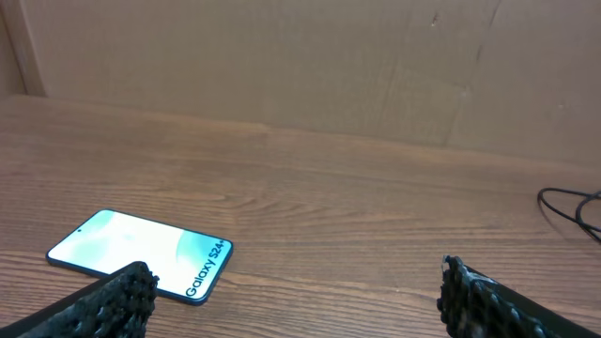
The vector from the surface at column 482, row 119 to the surface at column 120, row 198 has a length of 64.3 centimeters.
The vector from the surface at column 281, row 150 to the surface at column 224, row 119 has a length of 15.8 centimeters.
The vector from the surface at column 238, row 182 to the surface at column 65, row 132 has a length of 31.3 centimeters.
The photo places the surface at column 281, row 150 at a depth of 52.7 centimeters.
The camera's distance to the surface at column 482, row 119 comes out to 60.6 centimeters.
From the lens, the surface at column 65, row 132 is about 49.2 centimeters away.
From the lens, the surface at column 224, row 119 is about 60.9 centimeters away.
The surface at column 240, row 138 lies at roughly 54.7 centimeters from the camera.
